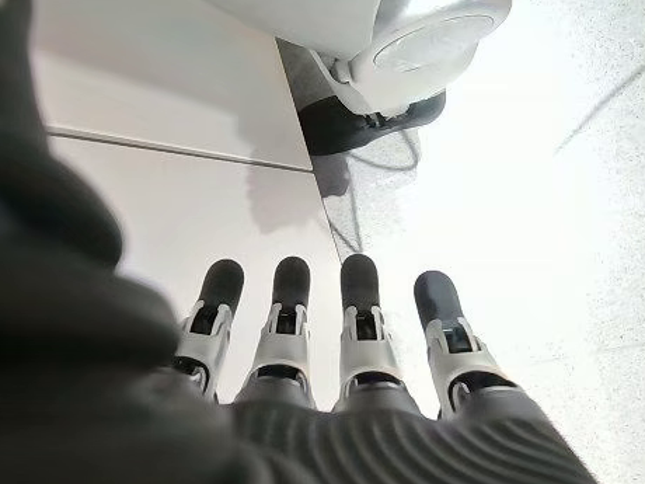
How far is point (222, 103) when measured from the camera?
0.307m

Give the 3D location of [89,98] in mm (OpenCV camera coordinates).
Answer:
(-98, -60, 174)

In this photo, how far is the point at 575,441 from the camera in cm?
54.0

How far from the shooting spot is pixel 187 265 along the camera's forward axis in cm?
20.3

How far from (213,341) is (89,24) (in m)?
0.172

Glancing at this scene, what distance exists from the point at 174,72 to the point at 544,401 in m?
0.569

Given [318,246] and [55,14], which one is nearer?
[55,14]

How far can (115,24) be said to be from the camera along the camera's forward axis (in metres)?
0.209

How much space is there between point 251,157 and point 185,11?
0.106 meters

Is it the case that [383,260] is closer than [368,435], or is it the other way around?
[368,435]

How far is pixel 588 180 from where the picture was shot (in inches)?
20.24

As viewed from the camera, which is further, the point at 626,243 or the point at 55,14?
the point at 626,243

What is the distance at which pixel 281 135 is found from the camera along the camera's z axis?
0.421 m

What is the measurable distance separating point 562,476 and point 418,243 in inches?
20.43

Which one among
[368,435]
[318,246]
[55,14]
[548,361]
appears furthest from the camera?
[548,361]

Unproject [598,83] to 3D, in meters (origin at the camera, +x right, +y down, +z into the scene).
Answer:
(0.307, -0.176, 0.504)

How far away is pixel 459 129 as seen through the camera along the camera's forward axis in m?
0.546

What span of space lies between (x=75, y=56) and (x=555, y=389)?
23.92 inches

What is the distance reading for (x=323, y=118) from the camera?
1.830 ft

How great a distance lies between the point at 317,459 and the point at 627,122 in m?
0.579

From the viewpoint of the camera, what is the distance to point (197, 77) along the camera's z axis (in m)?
0.280

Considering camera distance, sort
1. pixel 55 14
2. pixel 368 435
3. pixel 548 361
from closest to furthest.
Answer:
pixel 368 435
pixel 55 14
pixel 548 361

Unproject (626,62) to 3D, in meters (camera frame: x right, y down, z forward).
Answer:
(0.332, -0.196, 0.496)
